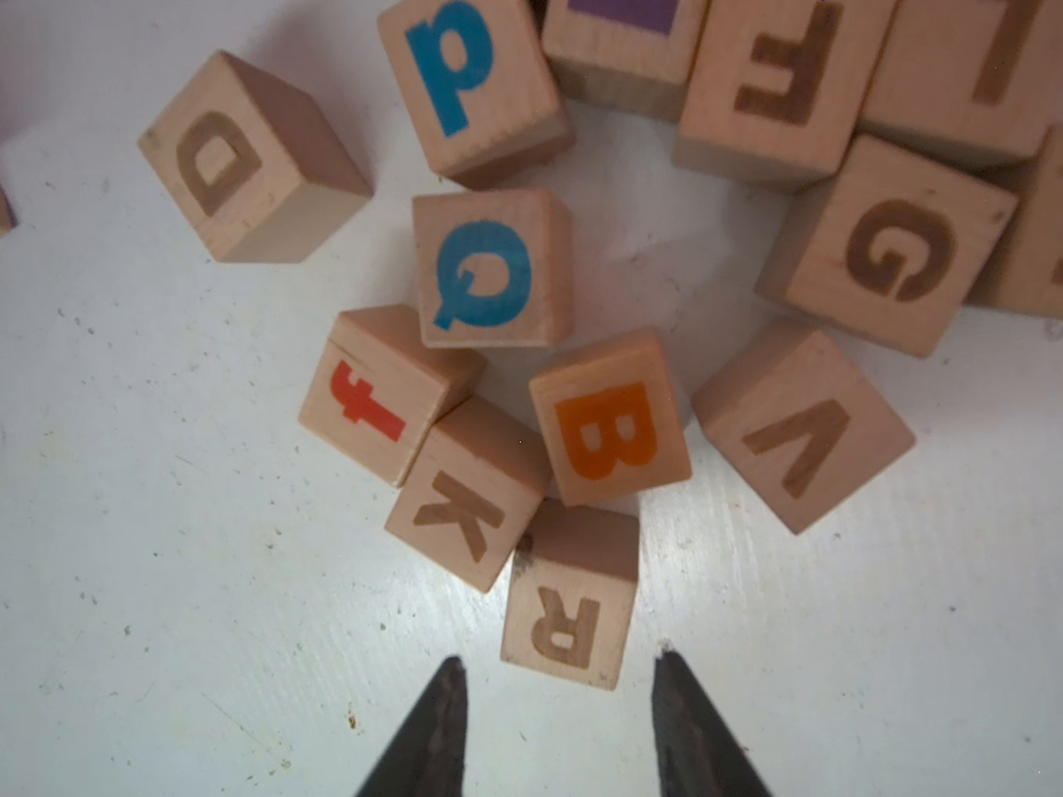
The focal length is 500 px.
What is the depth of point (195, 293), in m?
0.154
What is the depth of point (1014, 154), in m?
0.089
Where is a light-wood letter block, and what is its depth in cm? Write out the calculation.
Position in the image: (388, 386)
Edges: (326, 346), (437, 420)
Span in the image = √((437 − 326)² + (420 − 346)²) = 133 px
Physical span ≈ 3.1 cm
Distance from the camera = focal length × physical span ÷ span in the image = 500 × 3.1 ÷ 133 = 11.7 cm
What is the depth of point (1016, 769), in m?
0.143
